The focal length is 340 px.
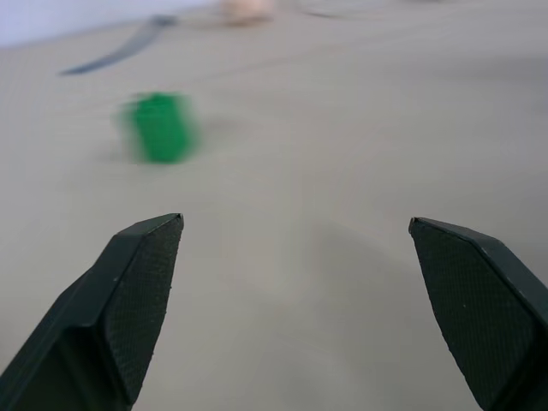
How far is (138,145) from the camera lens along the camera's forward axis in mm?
232

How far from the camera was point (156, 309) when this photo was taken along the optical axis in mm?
78

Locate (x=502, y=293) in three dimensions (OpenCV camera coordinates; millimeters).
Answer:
(44, 17, 64)

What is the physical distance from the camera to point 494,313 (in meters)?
0.066

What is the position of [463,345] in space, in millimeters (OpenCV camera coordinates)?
(43, 31, 75)

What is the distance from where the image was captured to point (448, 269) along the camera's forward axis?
0.082 m

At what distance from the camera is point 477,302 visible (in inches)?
2.77

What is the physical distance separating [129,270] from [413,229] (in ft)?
0.262

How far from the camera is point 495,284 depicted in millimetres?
66

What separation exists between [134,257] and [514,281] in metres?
0.074

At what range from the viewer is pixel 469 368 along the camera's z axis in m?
0.073

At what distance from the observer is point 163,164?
0.228 meters

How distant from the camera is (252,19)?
50.4 centimetres

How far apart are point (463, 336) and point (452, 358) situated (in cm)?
1.6

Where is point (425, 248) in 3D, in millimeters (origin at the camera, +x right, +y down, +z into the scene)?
(42, 12, 95)

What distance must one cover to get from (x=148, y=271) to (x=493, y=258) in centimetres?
7.4

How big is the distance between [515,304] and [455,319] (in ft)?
0.060
